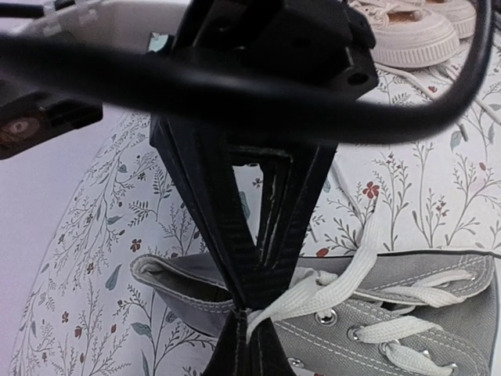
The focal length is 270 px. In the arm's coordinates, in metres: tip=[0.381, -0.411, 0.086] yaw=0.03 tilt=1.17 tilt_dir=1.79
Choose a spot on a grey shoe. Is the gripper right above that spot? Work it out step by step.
Grey shoe: pixel (322, 344)
Going straight down, the gripper lands at: (299, 337)
Error right in the picture ≈ 0.024 m
Error up in the picture ≈ -0.010 m
Picture right, in the arm's axes = (cos(yaw), sin(yaw)) = (cos(0.03), sin(0.03)) = (1.000, 0.030)
Picture up, in the arm's axes = (-sin(yaw), cos(yaw)) = (-0.030, 1.000)
Move = error right * picture right + error up * picture up = 0.024 * (1.000, 0.030) + (-0.010) * (-0.030, 1.000) = (0.024, -0.009) m
Goal = tip + move = (0.381, -0.411) + (0.024, -0.009) = (0.405, -0.420) m
Length of the move = sqrt(0.024^2 + (-0.009)^2) = 0.026 m
Lined up (within 0.02 m)? 0.026 >= 0.02, so no
